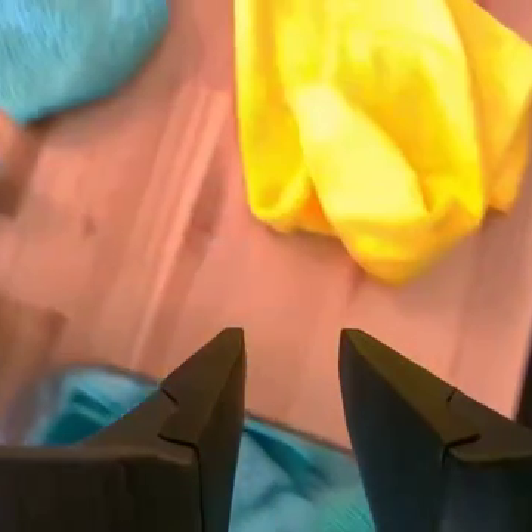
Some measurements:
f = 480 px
1. how to center the jaws on the cloth located at (x=387, y=83)? left or right, up or down, how much
[A] 68 millimeters right / 63 millimeters down
[B] 68 millimeters left / 63 millimeters down
[C] 68 millimeters right / 63 millimeters up
[D] 68 millimeters left / 63 millimeters up
[C] 68 millimeters right / 63 millimeters up
2. To point the jaws dead-on at the teal towel located at (x=299, y=488), how much should they move horizontally and vertically in the gripper's own frame?
[A] 12 millimeters right / 131 millimeters down
[B] 12 millimeters right / 131 millimeters up
[A] 12 millimeters right / 131 millimeters down
3. In the direction the fingers point, how far is the cloth located at (x=387, y=83) ahead of the jaws?
[A] 392 millimeters
[B] 1383 millimeters
[C] 209 millimeters
[D] 736 millimeters
[C] 209 millimeters
